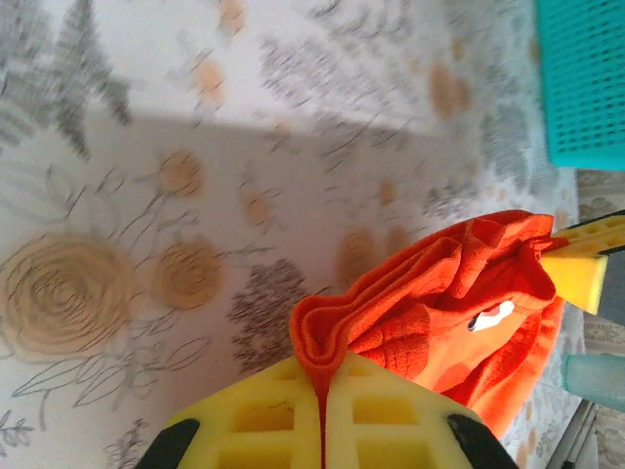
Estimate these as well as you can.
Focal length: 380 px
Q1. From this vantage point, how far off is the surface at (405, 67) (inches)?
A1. 10.6 inches

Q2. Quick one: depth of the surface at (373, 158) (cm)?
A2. 23.9 centimeters

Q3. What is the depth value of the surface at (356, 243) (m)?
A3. 0.225 meters

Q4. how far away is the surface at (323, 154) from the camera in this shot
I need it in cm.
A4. 20.7 centimeters

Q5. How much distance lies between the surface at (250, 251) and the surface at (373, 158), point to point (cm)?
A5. 10.9 centimeters

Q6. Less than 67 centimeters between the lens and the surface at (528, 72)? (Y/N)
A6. Y

